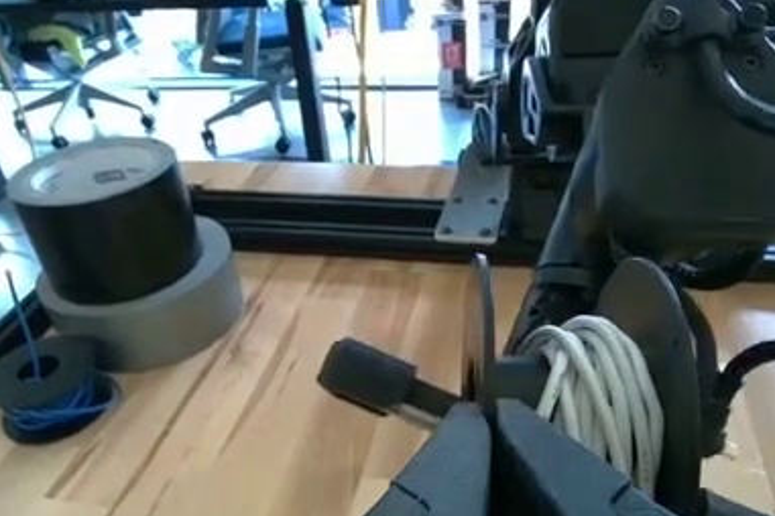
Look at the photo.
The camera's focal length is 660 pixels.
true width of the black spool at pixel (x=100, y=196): 9.9 centimeters.
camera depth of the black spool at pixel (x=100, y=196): 39.6 centimeters.
